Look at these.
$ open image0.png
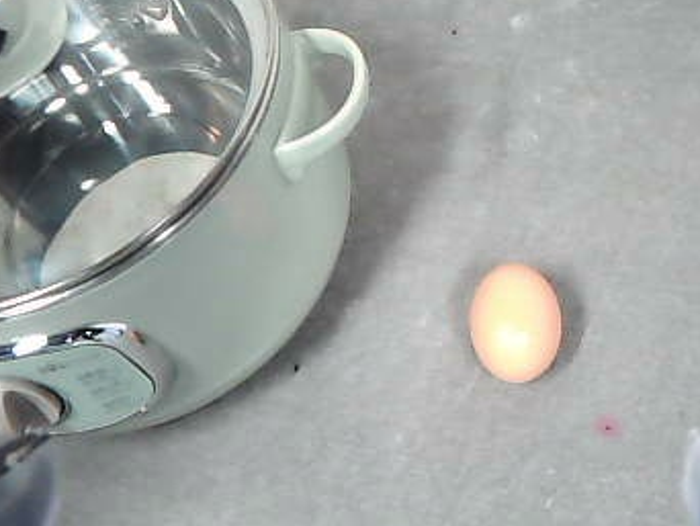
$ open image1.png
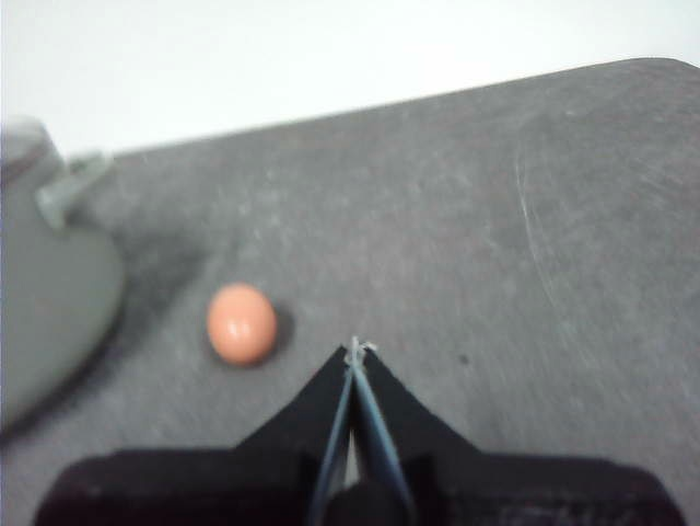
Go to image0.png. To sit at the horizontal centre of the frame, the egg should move left.
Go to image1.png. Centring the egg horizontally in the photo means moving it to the right.
